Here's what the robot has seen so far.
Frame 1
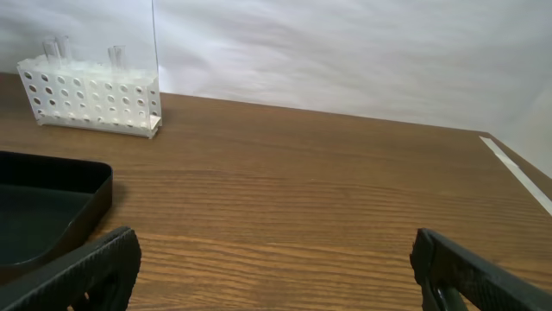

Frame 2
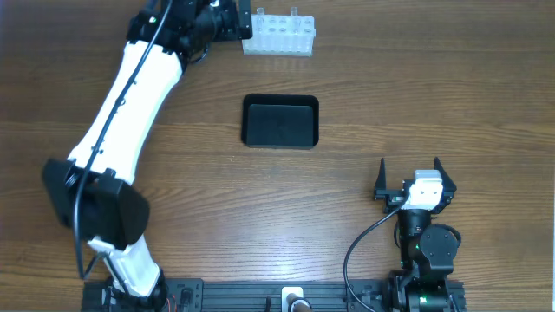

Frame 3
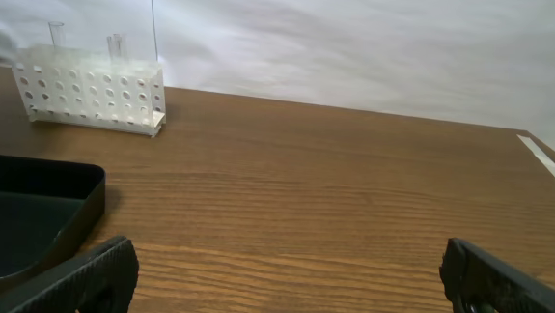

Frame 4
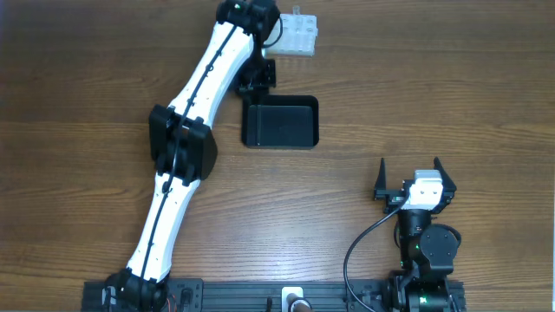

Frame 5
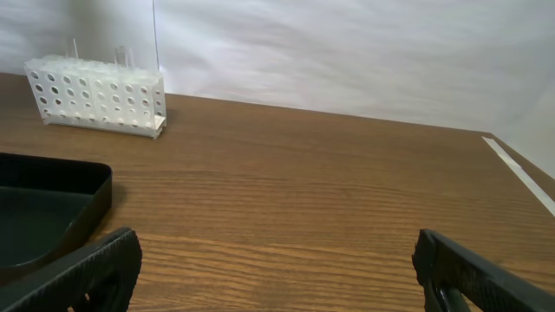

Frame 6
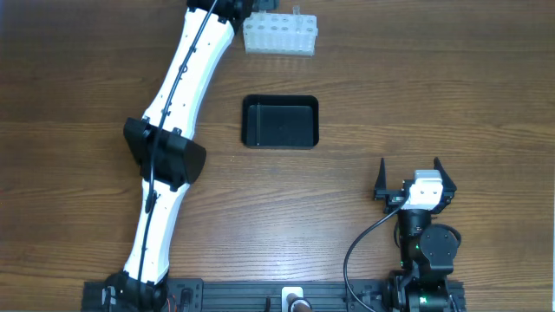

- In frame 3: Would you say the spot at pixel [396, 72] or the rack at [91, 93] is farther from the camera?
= spot at pixel [396, 72]
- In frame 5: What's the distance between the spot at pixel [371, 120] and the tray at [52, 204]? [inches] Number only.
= 22.8
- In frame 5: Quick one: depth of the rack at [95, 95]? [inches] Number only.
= 16.4
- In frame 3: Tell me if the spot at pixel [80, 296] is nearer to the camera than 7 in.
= yes
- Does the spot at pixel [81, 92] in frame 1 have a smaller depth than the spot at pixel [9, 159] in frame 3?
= no
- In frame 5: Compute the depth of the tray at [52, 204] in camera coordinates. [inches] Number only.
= 12.3
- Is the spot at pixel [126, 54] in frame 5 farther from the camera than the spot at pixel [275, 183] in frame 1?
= yes
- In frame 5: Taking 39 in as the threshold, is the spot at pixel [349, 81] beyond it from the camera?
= no
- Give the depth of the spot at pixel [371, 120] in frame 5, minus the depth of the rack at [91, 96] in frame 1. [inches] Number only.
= 8.6
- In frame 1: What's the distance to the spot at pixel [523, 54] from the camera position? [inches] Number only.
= 22.2
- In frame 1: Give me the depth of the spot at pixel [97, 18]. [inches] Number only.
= 20.8
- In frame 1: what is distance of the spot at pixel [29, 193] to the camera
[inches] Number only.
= 12.5
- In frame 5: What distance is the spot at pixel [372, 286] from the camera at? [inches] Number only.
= 11.2
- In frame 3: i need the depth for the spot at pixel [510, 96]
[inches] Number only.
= 24.0
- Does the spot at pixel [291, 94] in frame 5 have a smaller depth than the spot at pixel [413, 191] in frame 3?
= no
